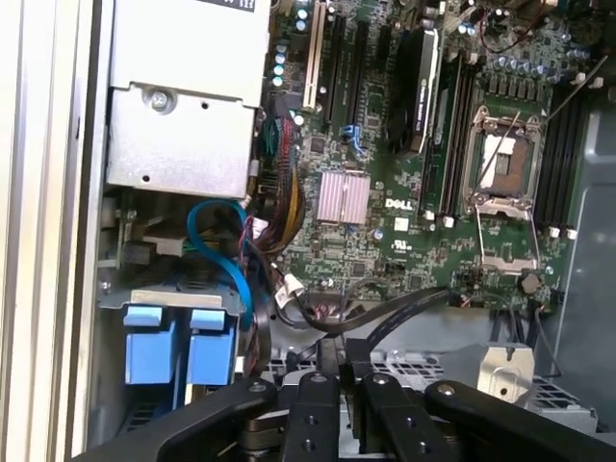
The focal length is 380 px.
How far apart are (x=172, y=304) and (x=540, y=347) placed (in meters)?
0.375

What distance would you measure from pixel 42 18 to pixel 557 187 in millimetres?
482

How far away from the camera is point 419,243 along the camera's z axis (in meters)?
0.358

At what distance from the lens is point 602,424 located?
336 mm

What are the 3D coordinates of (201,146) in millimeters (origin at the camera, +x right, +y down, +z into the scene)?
(-49, -41, 175)

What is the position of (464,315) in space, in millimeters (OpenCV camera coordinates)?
(160, 82, 390)

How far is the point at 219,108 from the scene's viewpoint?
0.175 metres

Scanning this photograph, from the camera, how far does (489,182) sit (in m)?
0.360

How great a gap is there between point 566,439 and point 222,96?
0.172m

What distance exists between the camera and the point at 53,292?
1.050 feet

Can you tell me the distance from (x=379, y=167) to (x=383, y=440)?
0.904 feet

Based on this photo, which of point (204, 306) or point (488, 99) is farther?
point (488, 99)

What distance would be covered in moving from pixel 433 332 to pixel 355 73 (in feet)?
0.852

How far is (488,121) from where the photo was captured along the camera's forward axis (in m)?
0.350

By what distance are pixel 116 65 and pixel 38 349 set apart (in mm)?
277

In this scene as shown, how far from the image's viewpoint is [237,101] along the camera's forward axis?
0.176 metres

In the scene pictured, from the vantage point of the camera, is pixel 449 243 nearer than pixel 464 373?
No

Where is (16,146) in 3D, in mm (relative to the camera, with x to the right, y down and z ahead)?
(-236, -72, 304)

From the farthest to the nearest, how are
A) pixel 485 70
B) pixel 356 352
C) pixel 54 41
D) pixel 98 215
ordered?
pixel 485 70
pixel 54 41
pixel 98 215
pixel 356 352

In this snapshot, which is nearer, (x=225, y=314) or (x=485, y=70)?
(x=225, y=314)

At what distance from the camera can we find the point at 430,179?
338 millimetres

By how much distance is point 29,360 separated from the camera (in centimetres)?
32.1

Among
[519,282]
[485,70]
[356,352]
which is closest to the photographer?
[356,352]
